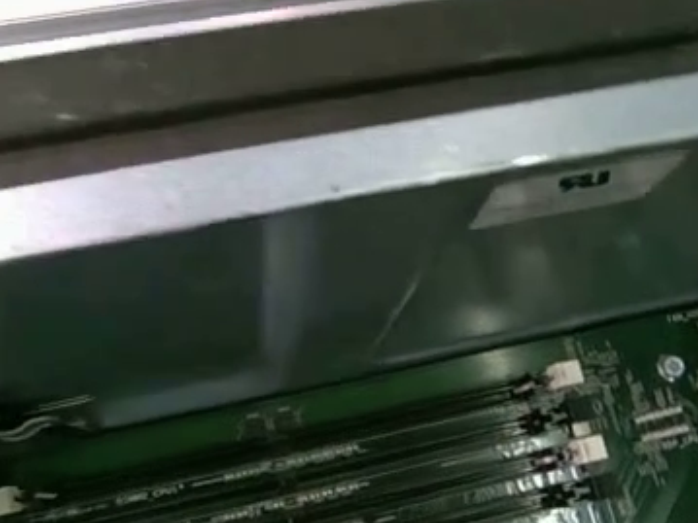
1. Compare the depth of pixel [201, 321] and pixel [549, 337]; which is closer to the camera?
Measured from the camera, the closer of pixel [201, 321] and pixel [549, 337] is pixel [201, 321].
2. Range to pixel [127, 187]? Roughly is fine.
The image puts pixel [127, 187] at a depth of 3 inches.
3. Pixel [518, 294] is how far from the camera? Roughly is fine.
Pixel [518, 294] has a depth from the camera of 7 inches.
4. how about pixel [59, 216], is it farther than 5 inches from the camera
no
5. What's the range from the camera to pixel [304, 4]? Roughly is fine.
Along the camera's viewing axis, pixel [304, 4] is 11 inches out.
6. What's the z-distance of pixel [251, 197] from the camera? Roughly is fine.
The camera is separated from pixel [251, 197] by 3 inches.
